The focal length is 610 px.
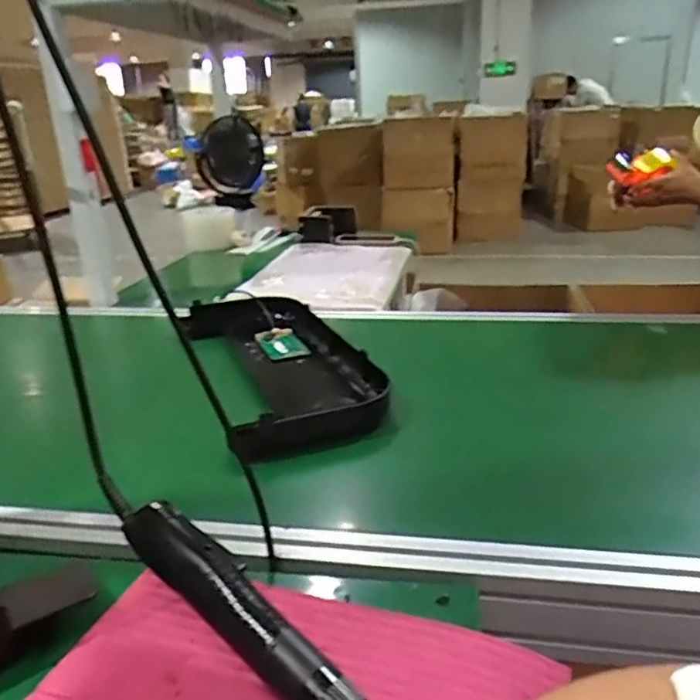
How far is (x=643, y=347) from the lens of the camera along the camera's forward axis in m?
1.044

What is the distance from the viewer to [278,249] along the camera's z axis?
5.828ft

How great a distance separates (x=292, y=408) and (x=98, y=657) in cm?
38.8

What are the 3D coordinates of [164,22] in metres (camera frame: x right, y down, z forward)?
(-0.311, -0.548, 1.028)

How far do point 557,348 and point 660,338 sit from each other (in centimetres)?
16.6

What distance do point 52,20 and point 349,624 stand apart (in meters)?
1.106

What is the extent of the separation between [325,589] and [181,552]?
133 mm

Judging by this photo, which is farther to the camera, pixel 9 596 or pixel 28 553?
pixel 28 553

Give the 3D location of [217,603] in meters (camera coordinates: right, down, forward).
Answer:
(-0.084, 0.160, 0.388)

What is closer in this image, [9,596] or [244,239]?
[9,596]

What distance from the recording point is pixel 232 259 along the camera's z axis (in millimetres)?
1631

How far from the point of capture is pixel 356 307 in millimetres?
1116

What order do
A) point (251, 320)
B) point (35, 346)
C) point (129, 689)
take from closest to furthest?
point (129, 689)
point (251, 320)
point (35, 346)

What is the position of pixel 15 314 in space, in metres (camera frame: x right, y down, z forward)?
(-0.697, -0.075, 1.280)

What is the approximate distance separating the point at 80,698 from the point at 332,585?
7.46 inches

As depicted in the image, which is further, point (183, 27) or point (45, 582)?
point (183, 27)

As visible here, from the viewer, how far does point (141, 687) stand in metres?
0.390

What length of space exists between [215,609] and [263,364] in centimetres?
53.0

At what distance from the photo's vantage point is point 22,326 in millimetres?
1278

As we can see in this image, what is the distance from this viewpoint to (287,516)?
2.071 ft

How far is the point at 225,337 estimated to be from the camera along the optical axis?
99.7 centimetres

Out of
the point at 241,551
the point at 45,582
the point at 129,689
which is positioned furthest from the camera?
the point at 241,551

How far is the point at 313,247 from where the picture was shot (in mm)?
1624
